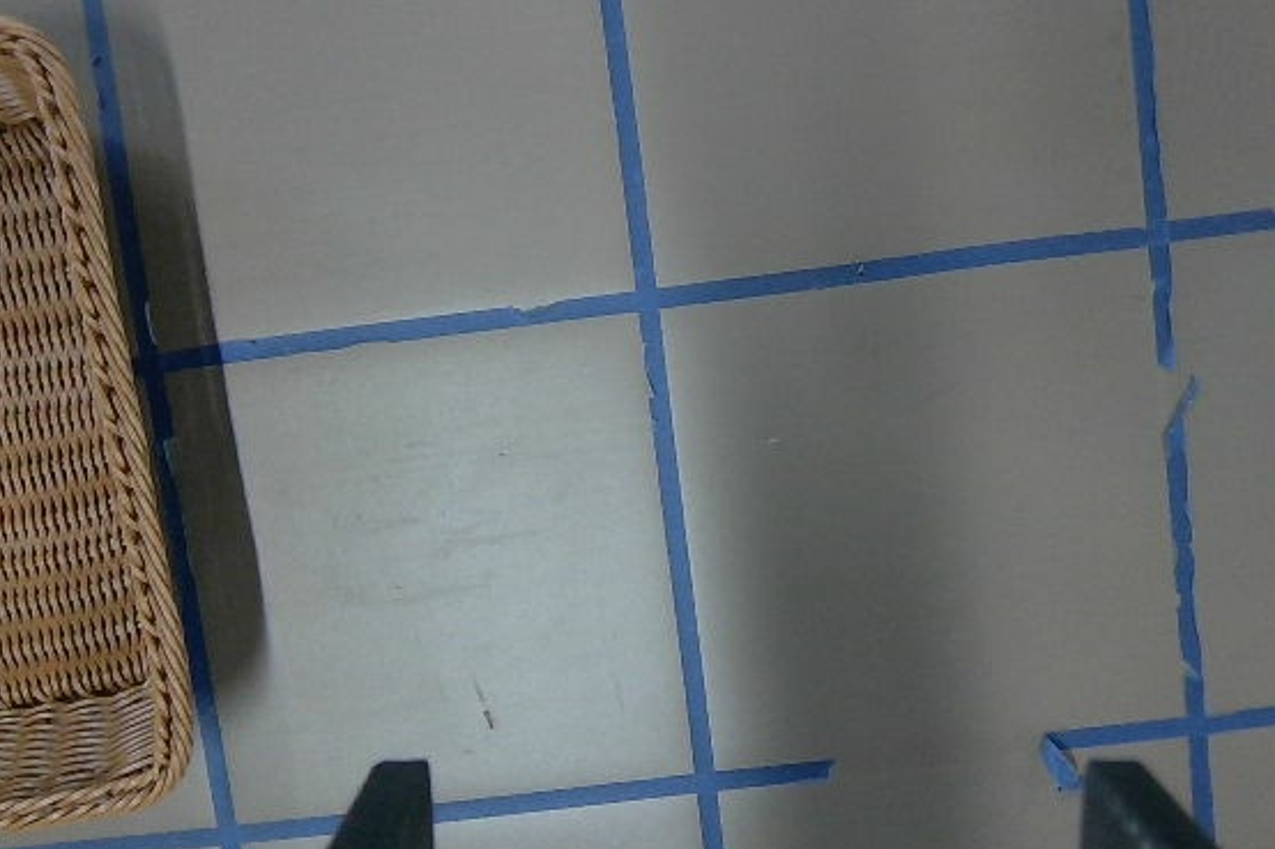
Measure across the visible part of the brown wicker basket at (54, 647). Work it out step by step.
Real size ~ 32.3 cm
Edge pixels: (58, 54), (58, 820)
Size in pixels = 820 - 54 = 766 px
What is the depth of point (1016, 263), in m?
0.499
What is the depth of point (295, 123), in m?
0.499
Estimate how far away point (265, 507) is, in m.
0.516
